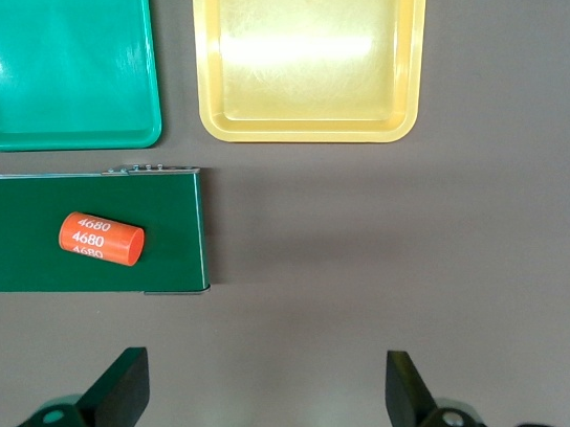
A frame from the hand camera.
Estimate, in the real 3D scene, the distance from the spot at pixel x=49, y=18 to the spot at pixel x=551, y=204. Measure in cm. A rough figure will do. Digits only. 69
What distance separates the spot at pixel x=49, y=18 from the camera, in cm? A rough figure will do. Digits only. 50
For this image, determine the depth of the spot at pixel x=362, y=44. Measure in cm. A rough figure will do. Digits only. 49
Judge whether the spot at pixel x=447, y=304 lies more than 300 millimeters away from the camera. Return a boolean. true
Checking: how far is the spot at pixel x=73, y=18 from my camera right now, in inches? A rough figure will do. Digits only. 20
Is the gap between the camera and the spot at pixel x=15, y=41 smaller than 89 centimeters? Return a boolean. true
